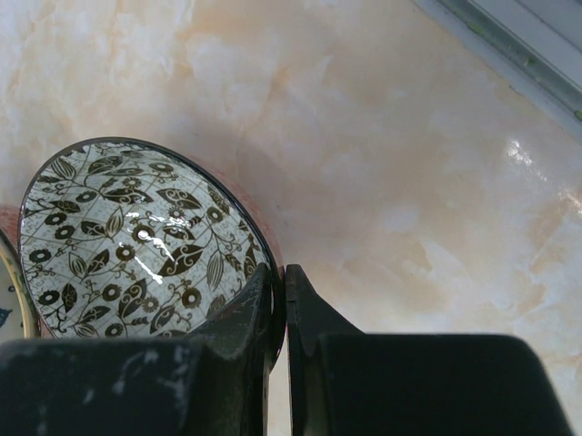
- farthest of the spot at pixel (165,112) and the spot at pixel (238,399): The spot at pixel (165,112).
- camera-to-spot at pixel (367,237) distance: 7 in.
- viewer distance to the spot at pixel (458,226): 6 in.
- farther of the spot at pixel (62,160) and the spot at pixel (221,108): The spot at pixel (221,108).
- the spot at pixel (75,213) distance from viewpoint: 6 in.
